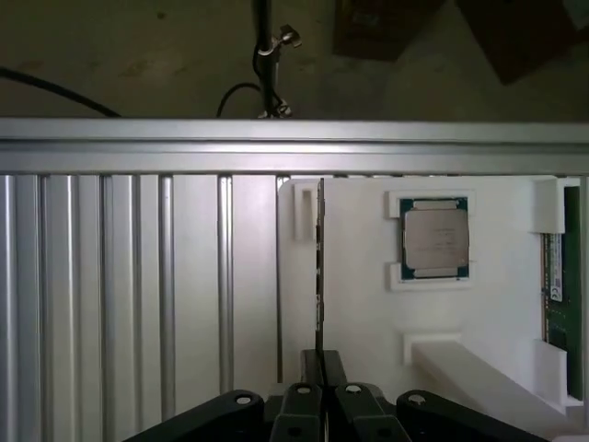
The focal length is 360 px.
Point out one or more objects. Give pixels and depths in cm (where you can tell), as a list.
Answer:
- processor chip [434, 238]: 23.2 cm
- ram [318, 268]
- white holder [368, 313]: 24.3 cm
- slatted aluminium table [110, 296]: 24.3 cm

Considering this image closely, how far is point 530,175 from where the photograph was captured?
0.25m

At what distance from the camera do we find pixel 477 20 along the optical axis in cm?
111.6

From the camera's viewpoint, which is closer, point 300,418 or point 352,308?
point 300,418

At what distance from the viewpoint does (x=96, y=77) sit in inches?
42.76

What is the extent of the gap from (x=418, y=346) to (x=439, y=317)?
27mm

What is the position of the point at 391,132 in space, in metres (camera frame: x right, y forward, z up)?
(0.068, 0.252, 0.065)

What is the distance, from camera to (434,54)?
1.14m

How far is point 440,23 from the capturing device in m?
1.15

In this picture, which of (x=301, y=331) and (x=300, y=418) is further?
(x=301, y=331)

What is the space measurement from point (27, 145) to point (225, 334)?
184 millimetres

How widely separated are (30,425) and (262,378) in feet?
0.51

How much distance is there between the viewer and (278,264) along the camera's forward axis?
0.25m

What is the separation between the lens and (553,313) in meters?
0.24

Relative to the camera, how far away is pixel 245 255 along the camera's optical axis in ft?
0.81

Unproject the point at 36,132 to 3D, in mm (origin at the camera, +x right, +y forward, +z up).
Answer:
(-172, 239, 62)

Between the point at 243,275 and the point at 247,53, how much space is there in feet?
3.39
